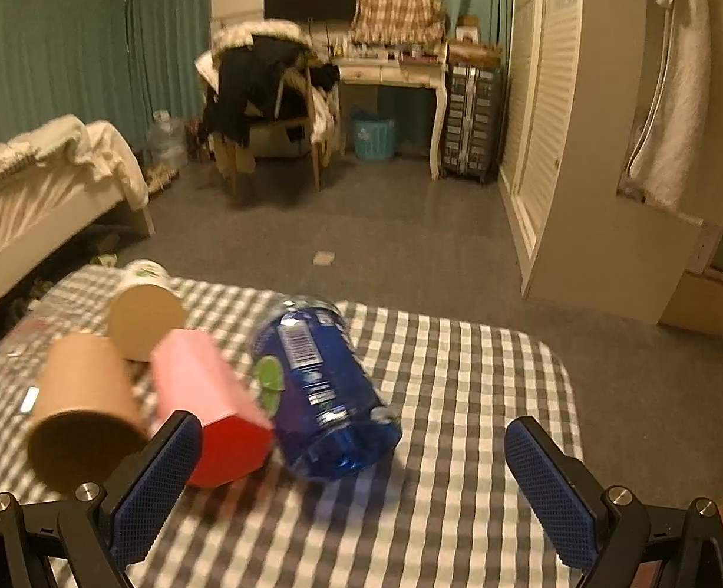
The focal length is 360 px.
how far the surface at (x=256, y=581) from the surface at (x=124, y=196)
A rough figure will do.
Around 1.6 meters.

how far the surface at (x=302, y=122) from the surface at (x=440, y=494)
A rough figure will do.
Around 1.9 meters.

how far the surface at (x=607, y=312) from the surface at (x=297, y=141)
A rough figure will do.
Around 2.0 meters.

